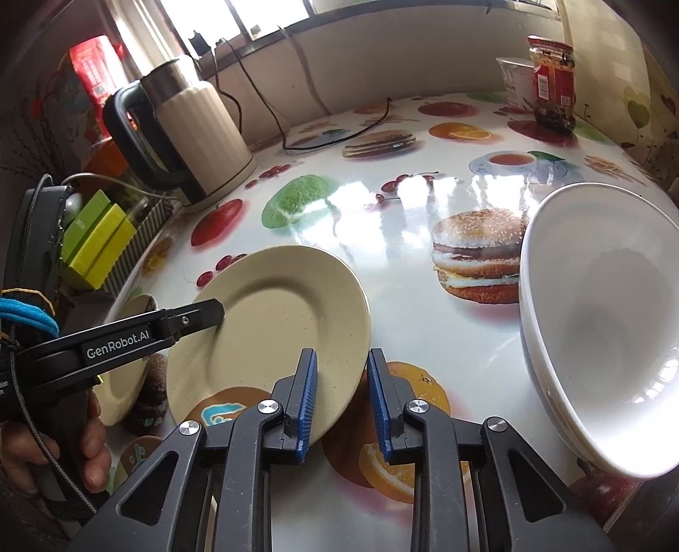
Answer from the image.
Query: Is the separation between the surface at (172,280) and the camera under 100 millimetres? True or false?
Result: False
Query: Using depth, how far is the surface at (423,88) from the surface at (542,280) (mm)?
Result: 509 millimetres
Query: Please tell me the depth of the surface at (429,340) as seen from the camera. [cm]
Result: 12.9 centimetres
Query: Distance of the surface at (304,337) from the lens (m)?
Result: 0.145 metres
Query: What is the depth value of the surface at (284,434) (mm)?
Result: 72 millimetres
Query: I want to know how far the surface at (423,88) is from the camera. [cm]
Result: 38.3 centimetres
